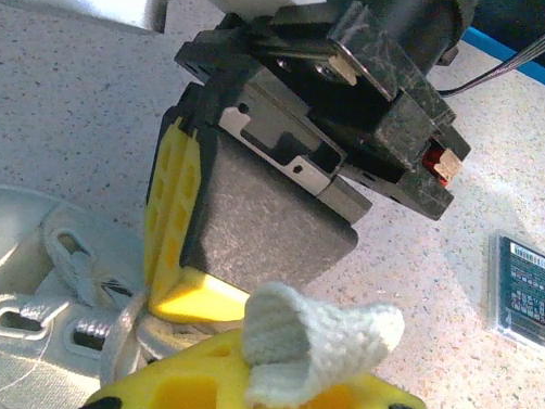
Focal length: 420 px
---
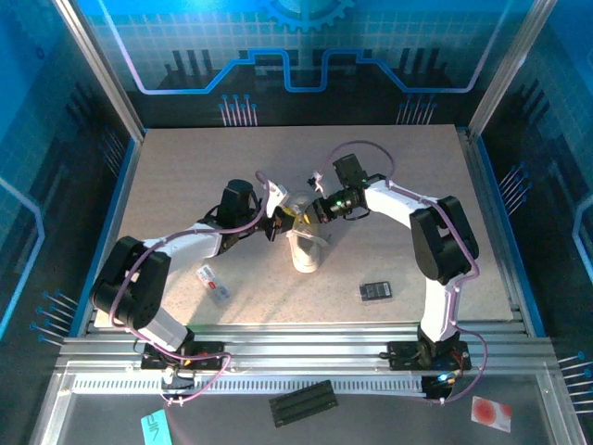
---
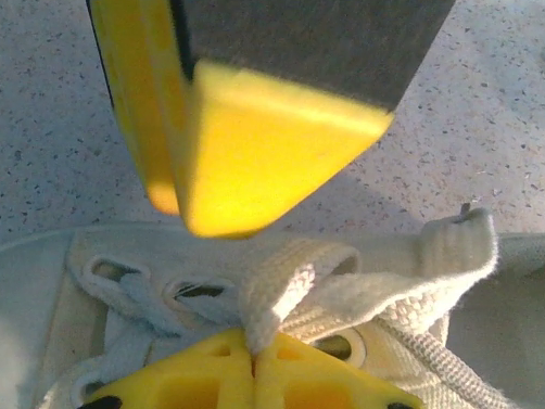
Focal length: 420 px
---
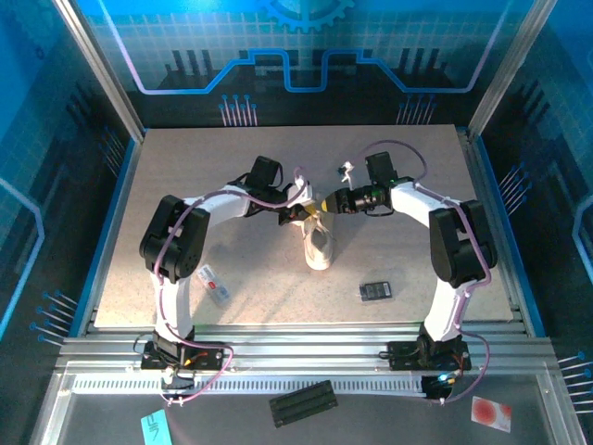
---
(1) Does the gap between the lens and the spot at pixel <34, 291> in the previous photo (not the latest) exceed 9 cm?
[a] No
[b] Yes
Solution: [b] Yes
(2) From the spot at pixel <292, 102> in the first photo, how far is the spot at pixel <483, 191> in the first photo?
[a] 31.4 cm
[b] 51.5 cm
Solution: [a] 31.4 cm
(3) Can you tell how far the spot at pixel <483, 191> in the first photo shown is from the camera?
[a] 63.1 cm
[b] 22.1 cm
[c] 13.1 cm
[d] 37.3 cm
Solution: [d] 37.3 cm
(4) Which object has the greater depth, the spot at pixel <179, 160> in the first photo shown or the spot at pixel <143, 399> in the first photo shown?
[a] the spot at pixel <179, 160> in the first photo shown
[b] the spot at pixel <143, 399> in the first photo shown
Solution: [a] the spot at pixel <179, 160> in the first photo shown
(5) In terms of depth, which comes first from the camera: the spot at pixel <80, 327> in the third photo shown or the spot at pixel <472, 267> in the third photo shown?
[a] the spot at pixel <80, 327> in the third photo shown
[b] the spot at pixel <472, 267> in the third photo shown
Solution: [b] the spot at pixel <472, 267> in the third photo shown
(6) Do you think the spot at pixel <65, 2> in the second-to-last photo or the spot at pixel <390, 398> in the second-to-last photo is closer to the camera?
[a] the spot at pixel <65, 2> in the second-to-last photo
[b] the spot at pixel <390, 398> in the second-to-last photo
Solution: [b] the spot at pixel <390, 398> in the second-to-last photo
